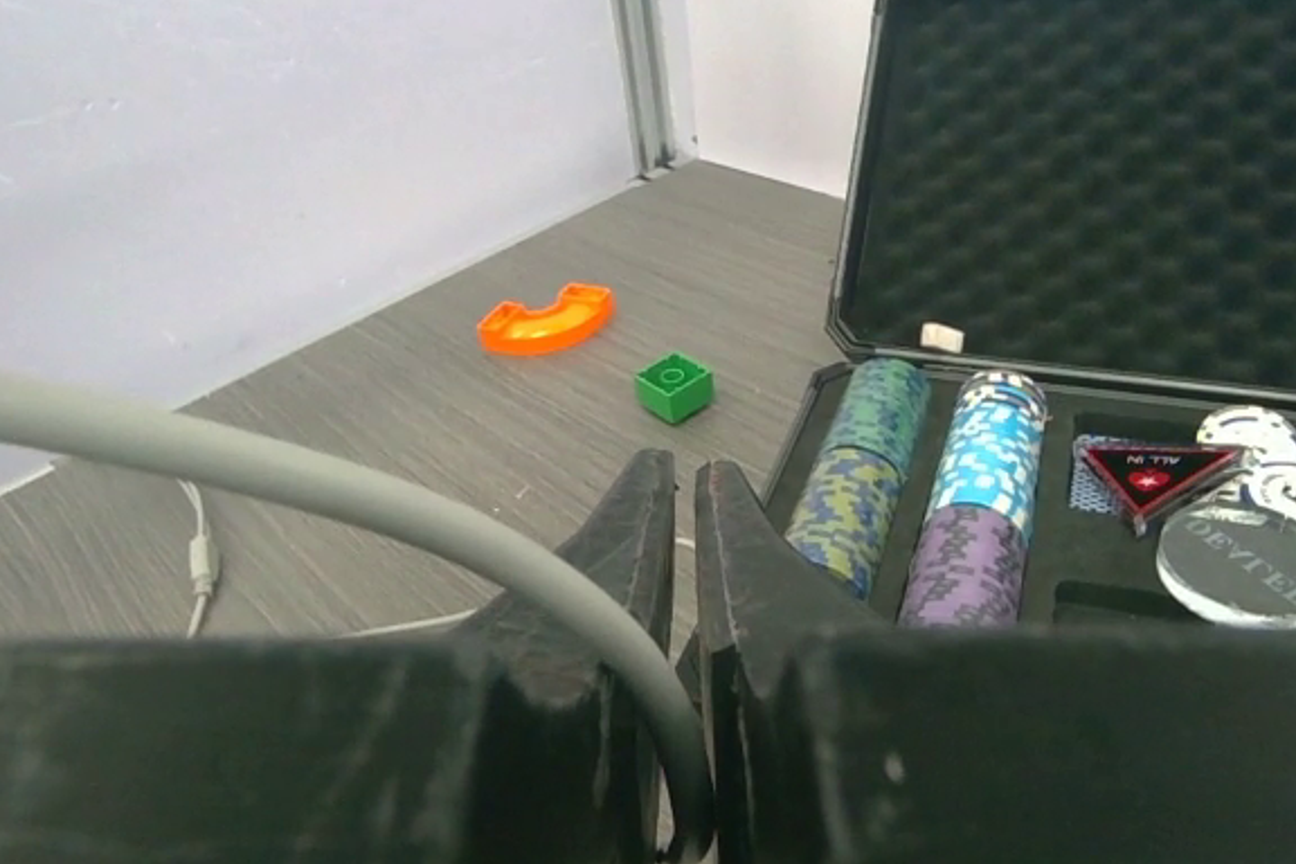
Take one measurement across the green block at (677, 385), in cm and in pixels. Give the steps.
Physical size ~ 4.0 cm
Edges: (644, 405), (707, 369)
Size in pixels = sqrt((707 - 644)**2 + (405 - 369)**2) = 73 px
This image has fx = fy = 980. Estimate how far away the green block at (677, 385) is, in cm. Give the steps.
Distance = focal length * physical size / size in pixels = 980 * 4.0 / 73 = 53.7 cm
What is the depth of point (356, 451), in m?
0.553
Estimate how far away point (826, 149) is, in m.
0.783
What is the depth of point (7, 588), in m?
0.487
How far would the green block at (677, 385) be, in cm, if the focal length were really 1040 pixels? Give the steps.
Distance = focal length * physical size / size in pixels = 1040 * 4.0 / 73 = 57.0 cm
